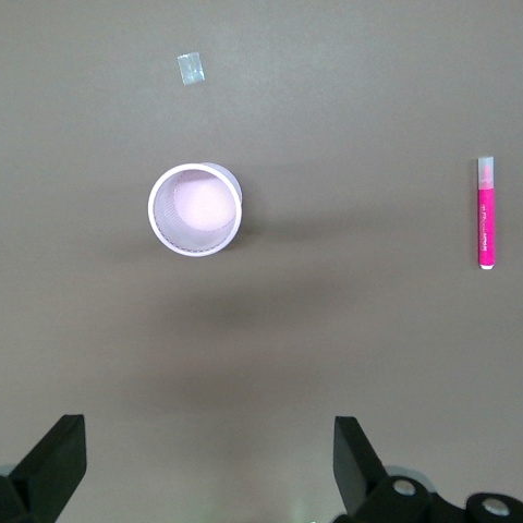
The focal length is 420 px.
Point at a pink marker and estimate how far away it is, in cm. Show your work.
Location: (487, 193)
Endpoints: (486, 157), (487, 269)
Apparent size = √((487 − 486)² + (269 − 157)²) = 112 px
Real size ≈ 13.2 cm
Depth = focal length × real size / apparent size = 420 × 13.2 / 112 = 49.5 cm
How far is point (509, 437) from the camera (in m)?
0.58
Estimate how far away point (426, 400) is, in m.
0.57
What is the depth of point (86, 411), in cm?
59.6
